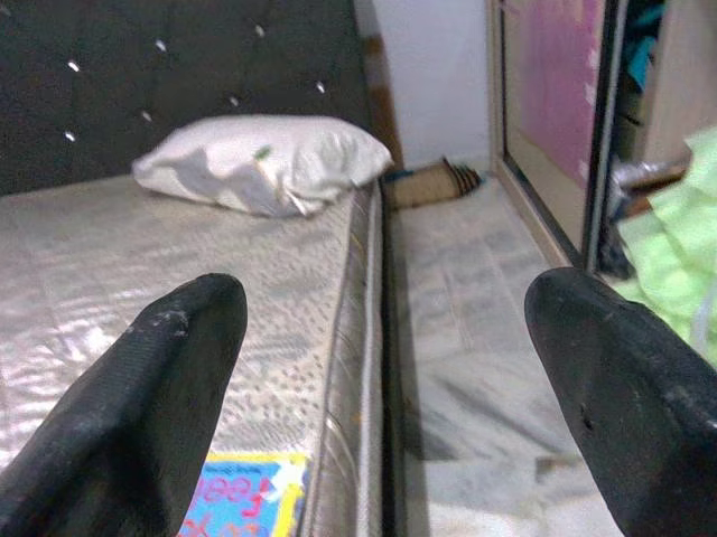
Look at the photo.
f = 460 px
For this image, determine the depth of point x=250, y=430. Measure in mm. approximately 512 mm
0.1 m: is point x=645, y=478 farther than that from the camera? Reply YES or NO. NO
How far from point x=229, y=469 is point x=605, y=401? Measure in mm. approximately 477 mm
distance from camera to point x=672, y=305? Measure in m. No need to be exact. approximately 0.70 m
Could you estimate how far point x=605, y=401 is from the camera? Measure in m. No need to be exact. approximately 0.07 m
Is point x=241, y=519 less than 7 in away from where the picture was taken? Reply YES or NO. NO
